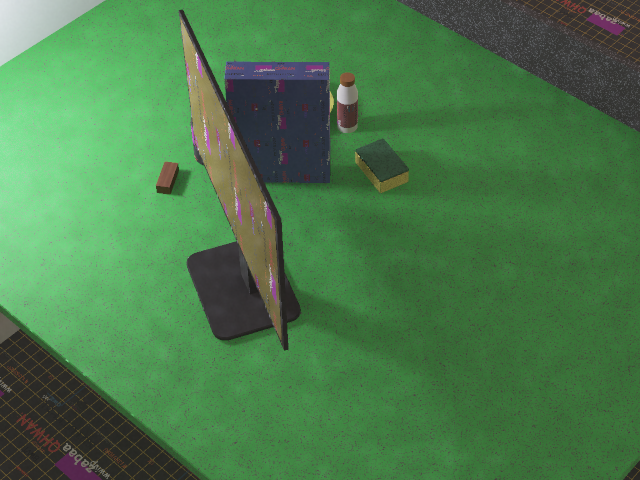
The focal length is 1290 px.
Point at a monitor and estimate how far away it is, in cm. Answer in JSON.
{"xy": [245, 214], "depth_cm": 217.0}
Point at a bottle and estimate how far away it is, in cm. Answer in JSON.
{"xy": [347, 104], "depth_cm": 265.7}
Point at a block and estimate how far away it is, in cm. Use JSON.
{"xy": [167, 178], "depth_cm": 260.9}
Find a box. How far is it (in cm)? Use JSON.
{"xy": [283, 117], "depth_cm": 248.9}
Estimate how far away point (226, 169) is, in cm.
223.0
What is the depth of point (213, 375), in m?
2.314
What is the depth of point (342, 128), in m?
2.712
